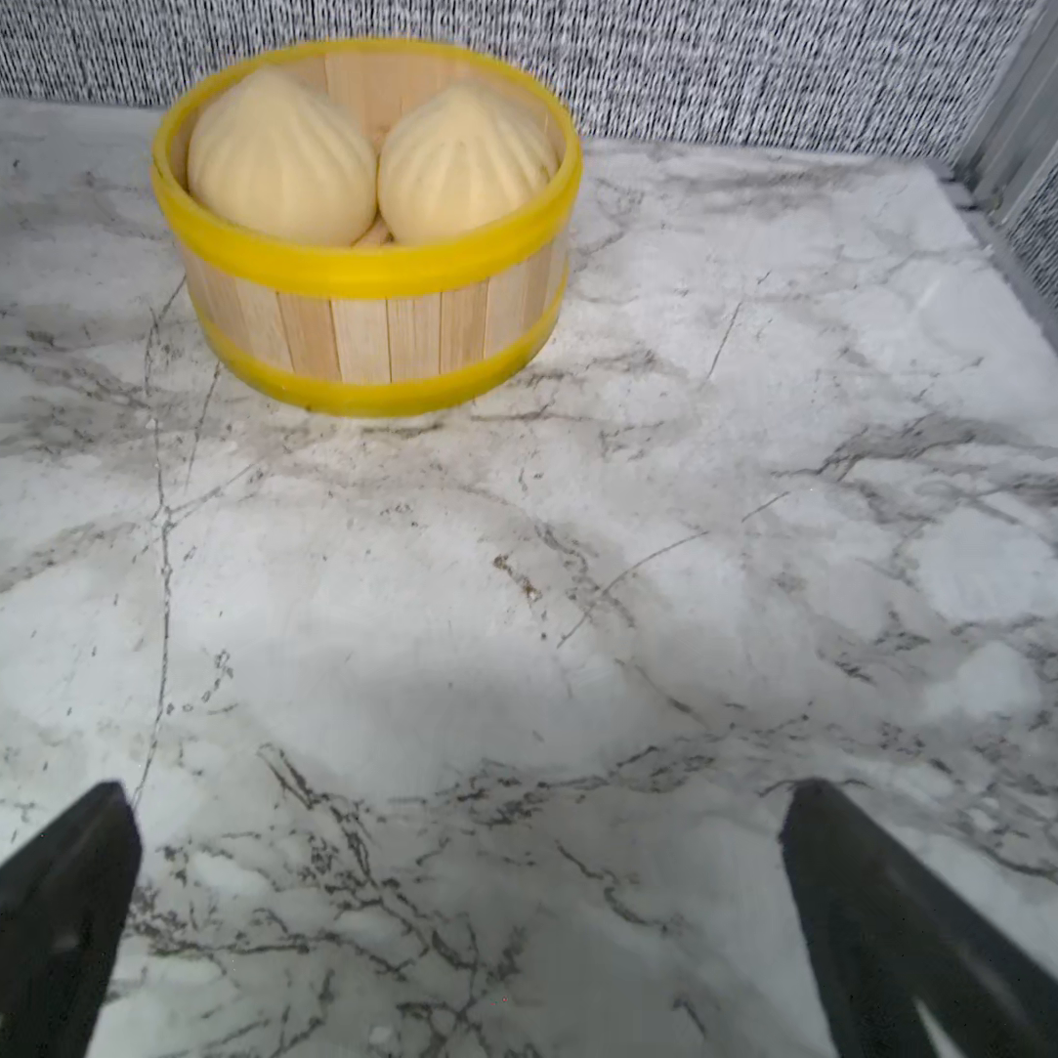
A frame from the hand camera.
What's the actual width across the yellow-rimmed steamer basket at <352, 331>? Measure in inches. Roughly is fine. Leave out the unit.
5

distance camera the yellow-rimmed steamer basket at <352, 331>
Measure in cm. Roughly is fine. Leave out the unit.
22

